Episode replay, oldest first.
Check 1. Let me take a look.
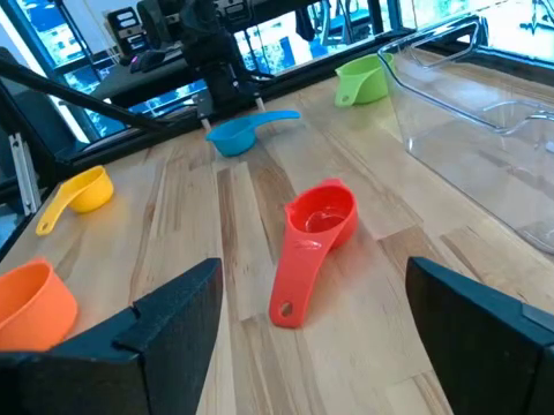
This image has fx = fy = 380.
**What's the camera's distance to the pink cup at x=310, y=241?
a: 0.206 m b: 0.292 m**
b

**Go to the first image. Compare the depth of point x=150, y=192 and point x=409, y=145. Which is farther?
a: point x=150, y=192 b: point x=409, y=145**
a

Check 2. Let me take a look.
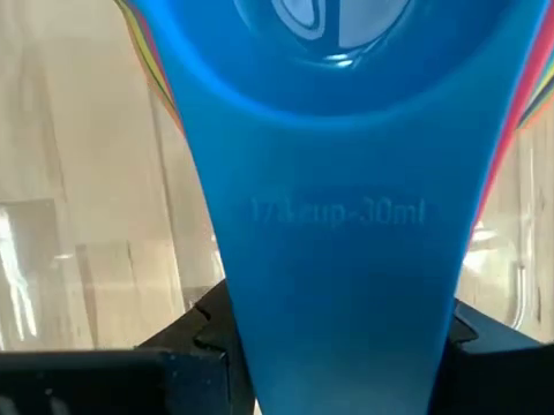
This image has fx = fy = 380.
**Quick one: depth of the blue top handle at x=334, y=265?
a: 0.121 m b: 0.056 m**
b

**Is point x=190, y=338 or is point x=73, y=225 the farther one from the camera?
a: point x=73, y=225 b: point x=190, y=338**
a

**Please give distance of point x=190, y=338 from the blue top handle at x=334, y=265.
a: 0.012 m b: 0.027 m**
b

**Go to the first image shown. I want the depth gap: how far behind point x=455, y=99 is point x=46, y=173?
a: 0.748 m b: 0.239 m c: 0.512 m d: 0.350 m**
b

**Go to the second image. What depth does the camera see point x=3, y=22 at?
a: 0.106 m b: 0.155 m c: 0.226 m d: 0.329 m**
b

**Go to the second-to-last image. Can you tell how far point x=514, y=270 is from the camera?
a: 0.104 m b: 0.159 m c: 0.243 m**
c

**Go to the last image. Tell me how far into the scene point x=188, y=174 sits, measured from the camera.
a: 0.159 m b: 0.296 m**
a

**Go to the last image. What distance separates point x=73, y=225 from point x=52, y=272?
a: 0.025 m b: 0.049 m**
a

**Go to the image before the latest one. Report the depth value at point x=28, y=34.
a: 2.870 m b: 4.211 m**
a

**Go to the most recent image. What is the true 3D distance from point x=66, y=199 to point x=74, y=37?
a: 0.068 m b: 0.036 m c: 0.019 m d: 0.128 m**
a

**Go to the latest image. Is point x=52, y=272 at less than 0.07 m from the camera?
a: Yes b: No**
b

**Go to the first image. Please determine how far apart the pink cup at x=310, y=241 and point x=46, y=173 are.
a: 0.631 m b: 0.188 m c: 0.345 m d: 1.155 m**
a

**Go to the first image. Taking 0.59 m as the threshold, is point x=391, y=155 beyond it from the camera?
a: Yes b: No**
b

